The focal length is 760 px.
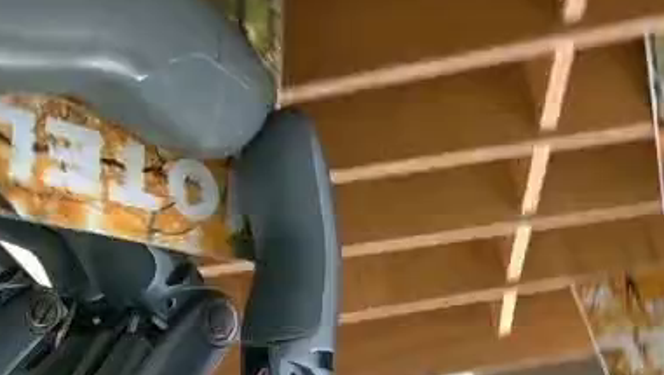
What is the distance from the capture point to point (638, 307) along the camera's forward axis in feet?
0.681

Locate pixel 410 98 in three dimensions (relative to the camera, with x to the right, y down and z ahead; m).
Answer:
(0.016, -0.019, 0.168)

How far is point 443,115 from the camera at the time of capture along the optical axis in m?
0.165

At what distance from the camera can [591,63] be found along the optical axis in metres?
0.168

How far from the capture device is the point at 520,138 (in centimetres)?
16.2

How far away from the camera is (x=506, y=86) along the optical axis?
16.8cm

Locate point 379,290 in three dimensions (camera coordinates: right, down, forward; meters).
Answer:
(0.012, 0.028, 0.207)

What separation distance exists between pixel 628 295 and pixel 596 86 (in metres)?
0.071

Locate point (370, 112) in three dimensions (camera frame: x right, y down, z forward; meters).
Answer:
(0.008, -0.016, 0.167)

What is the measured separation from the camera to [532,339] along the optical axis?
0.744 feet

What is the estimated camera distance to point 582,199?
18.1cm

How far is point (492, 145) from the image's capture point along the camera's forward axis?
16.2cm

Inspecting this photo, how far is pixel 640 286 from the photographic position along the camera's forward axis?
0.210 m
